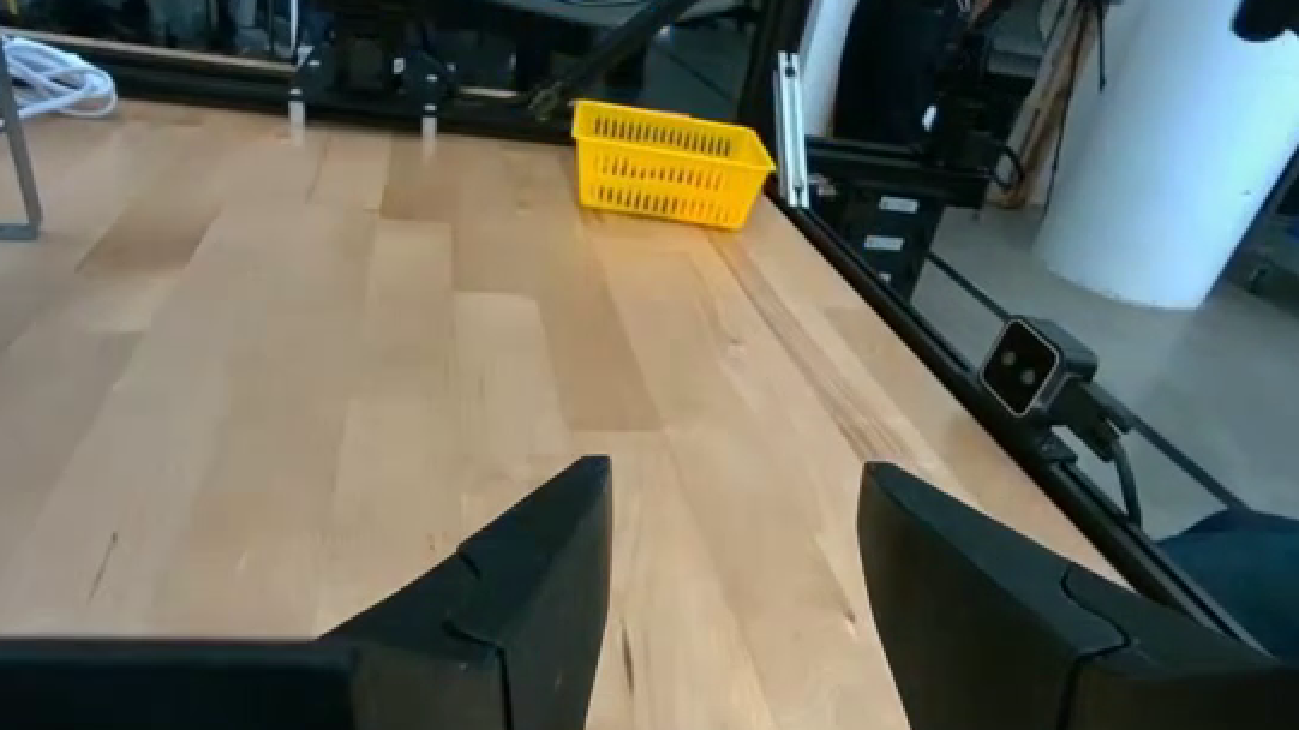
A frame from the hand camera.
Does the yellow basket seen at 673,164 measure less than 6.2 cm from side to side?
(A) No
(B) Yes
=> (A) No
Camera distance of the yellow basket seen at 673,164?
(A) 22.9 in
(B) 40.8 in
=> (A) 22.9 in
